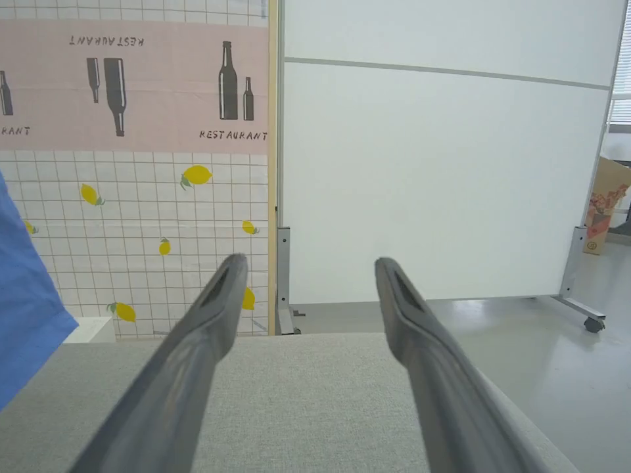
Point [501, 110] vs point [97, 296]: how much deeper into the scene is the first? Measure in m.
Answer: Just about 0.213 meters.
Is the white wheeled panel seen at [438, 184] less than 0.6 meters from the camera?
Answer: No.
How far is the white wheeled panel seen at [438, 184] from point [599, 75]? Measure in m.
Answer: 0.679 meters
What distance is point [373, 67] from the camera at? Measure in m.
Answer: The depth is 1.010 meters.
